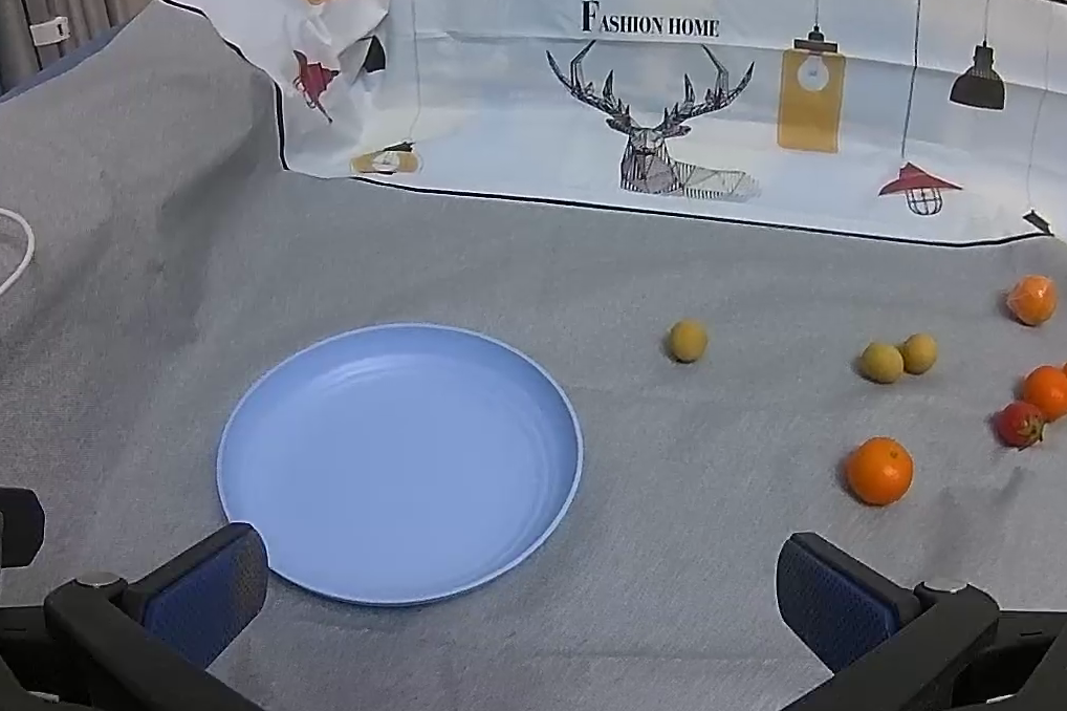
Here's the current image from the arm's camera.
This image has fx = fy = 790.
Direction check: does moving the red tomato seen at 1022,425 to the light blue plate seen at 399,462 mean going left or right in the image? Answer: left
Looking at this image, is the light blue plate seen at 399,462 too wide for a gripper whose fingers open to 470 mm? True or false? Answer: False.
